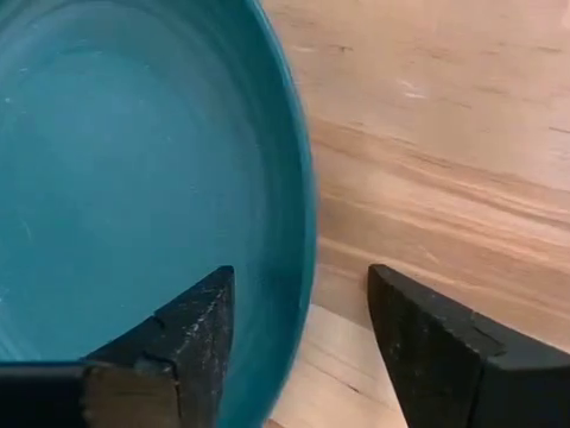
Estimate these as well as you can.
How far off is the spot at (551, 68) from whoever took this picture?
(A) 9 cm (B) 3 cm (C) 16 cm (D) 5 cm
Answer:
(A)
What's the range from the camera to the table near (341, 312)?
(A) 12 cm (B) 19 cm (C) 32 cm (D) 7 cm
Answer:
(A)
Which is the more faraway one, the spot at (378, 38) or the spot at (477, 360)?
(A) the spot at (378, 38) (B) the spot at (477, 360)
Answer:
(A)
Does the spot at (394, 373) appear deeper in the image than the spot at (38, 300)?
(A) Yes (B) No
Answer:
(B)
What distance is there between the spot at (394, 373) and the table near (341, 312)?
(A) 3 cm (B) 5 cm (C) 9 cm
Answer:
(A)
